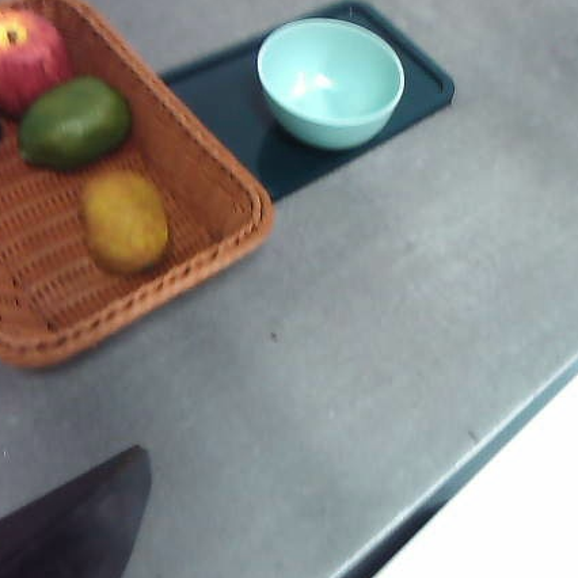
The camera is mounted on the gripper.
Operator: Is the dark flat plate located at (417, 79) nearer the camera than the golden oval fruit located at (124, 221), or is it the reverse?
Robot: the golden oval fruit
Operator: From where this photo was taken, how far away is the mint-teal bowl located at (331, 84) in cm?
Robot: 56.7 cm
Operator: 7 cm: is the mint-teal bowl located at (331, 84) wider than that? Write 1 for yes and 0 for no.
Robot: 1
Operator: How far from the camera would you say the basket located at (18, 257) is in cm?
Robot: 43.3 cm
